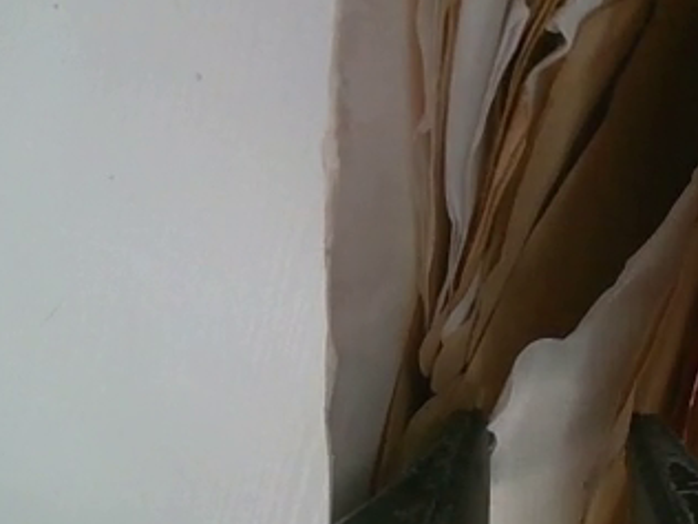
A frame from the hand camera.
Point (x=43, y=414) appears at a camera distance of 313 millimetres.
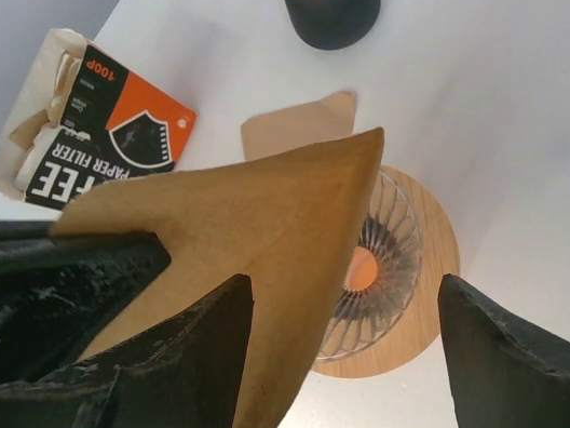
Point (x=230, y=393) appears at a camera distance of 121 millimetres.
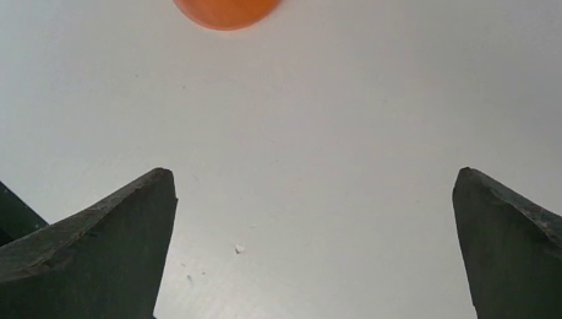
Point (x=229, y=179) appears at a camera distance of 361 millimetres.
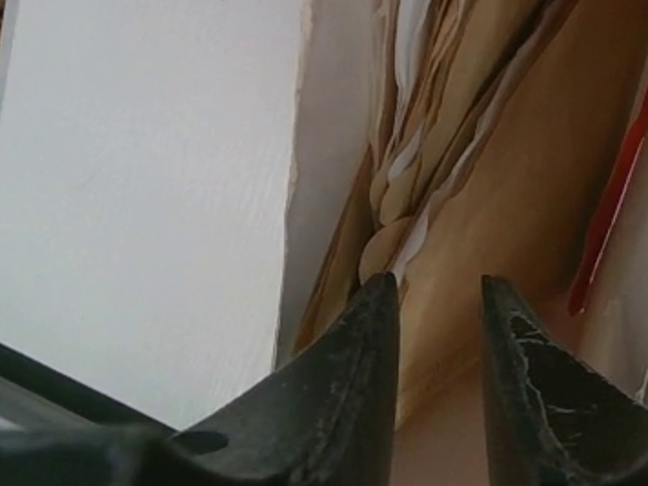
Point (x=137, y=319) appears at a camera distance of 320 millimetres.
